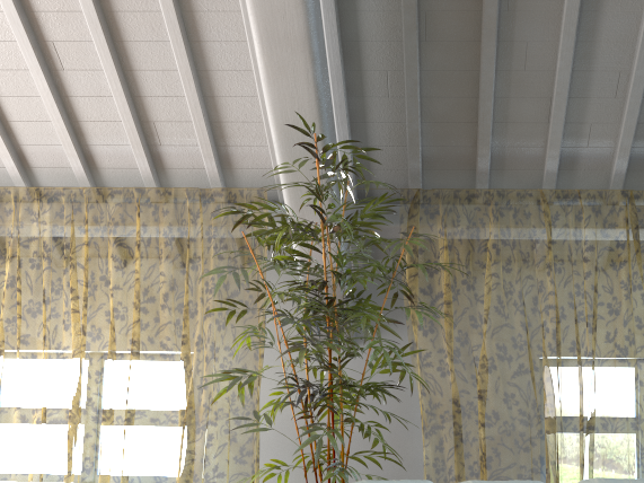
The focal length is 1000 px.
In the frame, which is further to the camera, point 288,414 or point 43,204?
point 43,204

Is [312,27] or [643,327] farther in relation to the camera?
[643,327]

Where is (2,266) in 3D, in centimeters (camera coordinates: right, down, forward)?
(-469, 39, 1531)

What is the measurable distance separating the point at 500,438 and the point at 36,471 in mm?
6620

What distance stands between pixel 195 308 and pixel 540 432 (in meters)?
5.22

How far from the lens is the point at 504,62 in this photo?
5.65 metres

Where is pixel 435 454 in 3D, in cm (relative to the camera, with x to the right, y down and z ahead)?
(137, 257, 1191)

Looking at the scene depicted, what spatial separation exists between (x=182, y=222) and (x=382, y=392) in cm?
944

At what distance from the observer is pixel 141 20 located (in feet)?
18.6

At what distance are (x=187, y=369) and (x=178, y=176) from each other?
1376 cm

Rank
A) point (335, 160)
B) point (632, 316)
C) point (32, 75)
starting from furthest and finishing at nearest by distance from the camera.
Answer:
1. point (632, 316)
2. point (32, 75)
3. point (335, 160)

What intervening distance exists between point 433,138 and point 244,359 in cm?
797

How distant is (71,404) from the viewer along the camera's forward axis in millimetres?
20425

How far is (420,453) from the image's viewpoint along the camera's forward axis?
6.80 m

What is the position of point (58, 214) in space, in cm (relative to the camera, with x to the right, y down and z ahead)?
(-377, -36, 1486)

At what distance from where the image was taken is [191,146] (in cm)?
641

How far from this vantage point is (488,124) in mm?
5940

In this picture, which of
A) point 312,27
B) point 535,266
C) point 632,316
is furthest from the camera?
point 535,266

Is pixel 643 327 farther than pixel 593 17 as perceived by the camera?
Yes

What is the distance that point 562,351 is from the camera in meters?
11.7

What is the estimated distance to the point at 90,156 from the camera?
21.5ft

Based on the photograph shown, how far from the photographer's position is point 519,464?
37.6 feet

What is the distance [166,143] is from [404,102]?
60.5 inches
